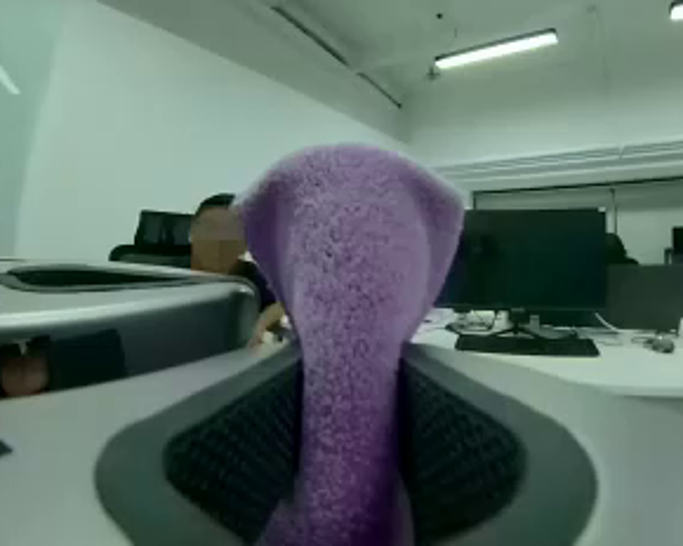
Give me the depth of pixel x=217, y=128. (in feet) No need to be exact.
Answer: 9 ft
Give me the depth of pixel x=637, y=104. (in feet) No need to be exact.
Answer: 9 ft
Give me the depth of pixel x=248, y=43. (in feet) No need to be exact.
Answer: 9 ft
